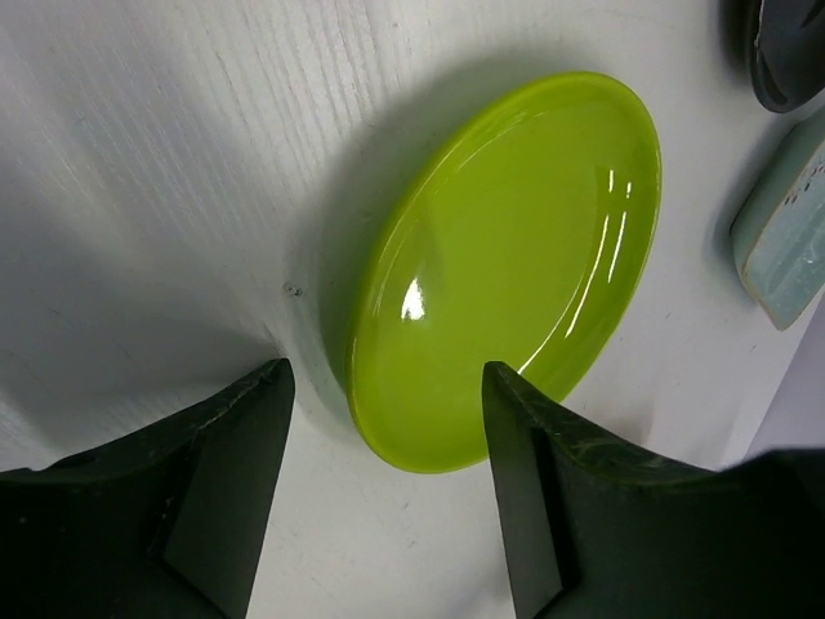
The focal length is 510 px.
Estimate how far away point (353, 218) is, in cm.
14.1
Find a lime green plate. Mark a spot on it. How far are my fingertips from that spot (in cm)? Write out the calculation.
Where the fingertips would meet: pixel (384, 371), depth ≈ 14.9 cm
Lime green plate: pixel (516, 258), depth ≈ 18.7 cm
Forward = object depth - fingertip depth = 18.7 - 14.9 = 3.8 cm
Right of the fingertips ≈ 4.7 cm
Down from the fingertips ≈ -3.7 cm
Distance = sqrt(forward^2 + right^2 + down^2) = sqrt(3.8^2 + 4.7^2 + (-3.7)^2) = 7.1 cm
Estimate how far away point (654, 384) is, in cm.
36.4
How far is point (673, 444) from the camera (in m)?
0.481
